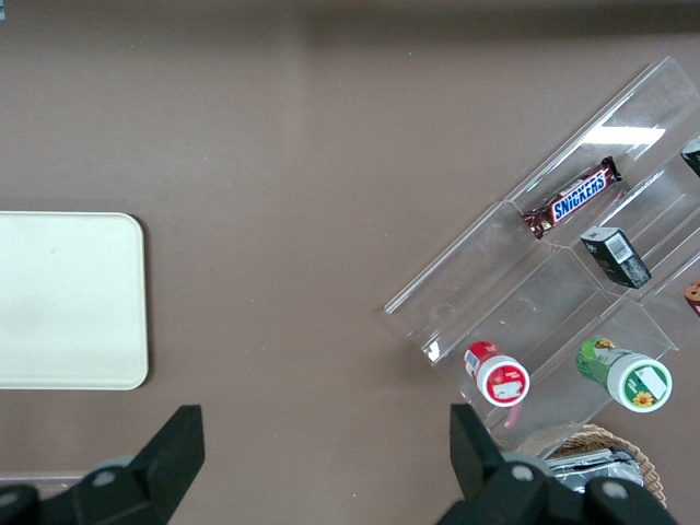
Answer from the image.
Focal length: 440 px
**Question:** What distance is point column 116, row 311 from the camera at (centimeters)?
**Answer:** 61.1 centimeters

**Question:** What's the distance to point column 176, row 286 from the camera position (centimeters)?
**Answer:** 60.9 centimeters

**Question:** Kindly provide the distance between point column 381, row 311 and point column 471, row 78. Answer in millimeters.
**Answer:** 340 millimeters

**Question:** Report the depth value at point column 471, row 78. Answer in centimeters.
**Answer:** 58.7 centimeters

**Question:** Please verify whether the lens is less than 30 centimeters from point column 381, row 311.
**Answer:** No

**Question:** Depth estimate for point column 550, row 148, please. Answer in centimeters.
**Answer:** 59.5 centimeters

